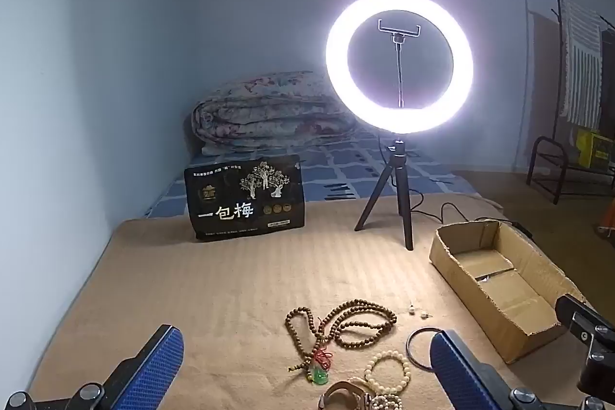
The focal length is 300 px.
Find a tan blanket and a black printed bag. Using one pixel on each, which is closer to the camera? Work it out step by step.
Tan blanket: pixel (230, 288), depth ≈ 47.5 cm
Black printed bag: pixel (244, 201), depth ≈ 58.5 cm
Comparison: 47.5 < 58.5
Closer: tan blanket
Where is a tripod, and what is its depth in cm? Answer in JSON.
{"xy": [403, 193], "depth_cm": 53.7}
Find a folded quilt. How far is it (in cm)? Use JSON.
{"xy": [264, 109], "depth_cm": 114.1}
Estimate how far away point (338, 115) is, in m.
1.191
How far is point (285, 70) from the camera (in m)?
1.434
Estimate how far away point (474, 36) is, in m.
1.330
